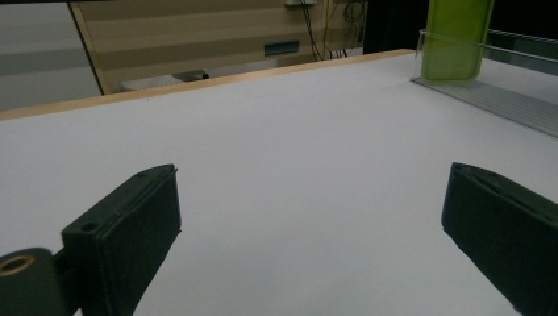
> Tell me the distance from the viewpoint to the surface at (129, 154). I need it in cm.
27.6 centimetres
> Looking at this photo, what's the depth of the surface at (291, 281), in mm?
165 millimetres
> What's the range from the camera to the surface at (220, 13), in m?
1.339 metres
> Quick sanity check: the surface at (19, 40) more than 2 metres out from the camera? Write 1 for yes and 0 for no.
0
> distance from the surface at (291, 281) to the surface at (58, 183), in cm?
21.3 centimetres
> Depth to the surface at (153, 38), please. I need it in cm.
127.2 centimetres
